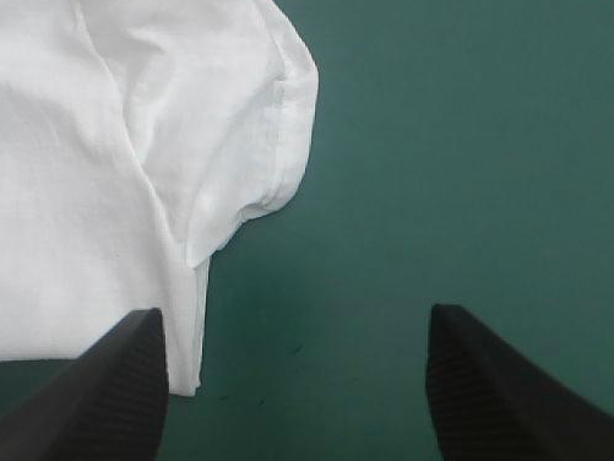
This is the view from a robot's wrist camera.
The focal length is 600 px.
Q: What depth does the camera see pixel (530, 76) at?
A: 34.5 cm
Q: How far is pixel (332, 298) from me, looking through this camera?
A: 32.7 cm
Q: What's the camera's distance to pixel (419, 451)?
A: 32.8 cm
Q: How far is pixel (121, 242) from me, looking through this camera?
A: 31.3 cm
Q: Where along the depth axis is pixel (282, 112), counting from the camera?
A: 32.6 cm
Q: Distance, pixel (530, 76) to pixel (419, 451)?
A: 21.3 cm
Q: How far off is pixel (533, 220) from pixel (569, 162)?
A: 3.9 cm
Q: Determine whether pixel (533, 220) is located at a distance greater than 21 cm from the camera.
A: yep
